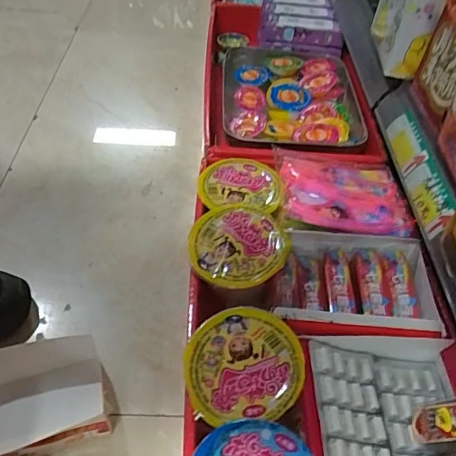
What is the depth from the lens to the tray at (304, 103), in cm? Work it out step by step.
Edges: (222, 93), (357, 101)
True size parallel to the image plane: about 20.7 cm
Apparent size = sqrt((357 - 222)^2 + (101 - 93)^2) = 135 px
Focal length: about 460 px
Depth = focal length * true size / apparent size = 460 * 20.7 / 135 = 70.5 cm
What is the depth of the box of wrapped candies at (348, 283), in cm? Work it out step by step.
Edges: (273, 282), (430, 284)
True size parallel to the image plane: about 14.9 cm
Apparent size = sqrt((430 - 273)^2 + (284 - 282)^2) = 157 px
Depth = focal length * true size / apparent size = 460 * 14.9 / 157 = 43.7 cm
